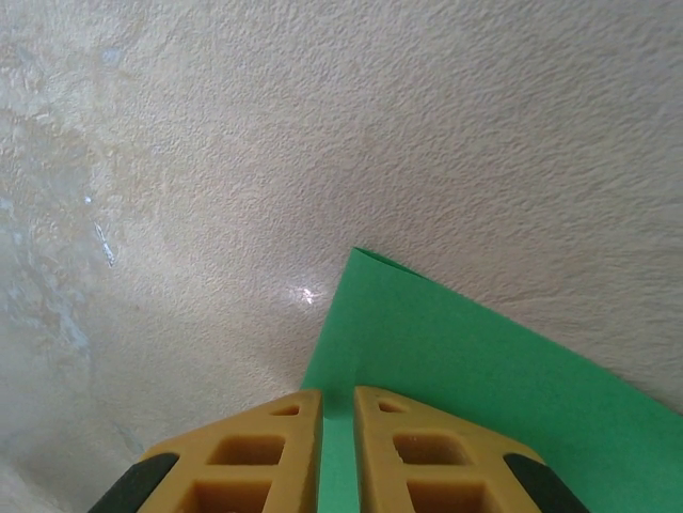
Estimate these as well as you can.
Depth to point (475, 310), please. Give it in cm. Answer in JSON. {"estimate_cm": 7.2}
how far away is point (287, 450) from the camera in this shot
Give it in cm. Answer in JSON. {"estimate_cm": 6.5}
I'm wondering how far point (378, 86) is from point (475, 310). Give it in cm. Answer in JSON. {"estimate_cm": 4.0}
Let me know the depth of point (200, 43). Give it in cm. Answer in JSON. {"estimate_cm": 7.3}
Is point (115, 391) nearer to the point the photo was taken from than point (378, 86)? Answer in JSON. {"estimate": false}
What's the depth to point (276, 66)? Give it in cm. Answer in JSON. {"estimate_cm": 6.9}
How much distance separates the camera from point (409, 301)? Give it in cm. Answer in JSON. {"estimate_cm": 7.6}
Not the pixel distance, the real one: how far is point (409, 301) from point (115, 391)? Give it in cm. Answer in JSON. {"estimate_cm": 10.9}
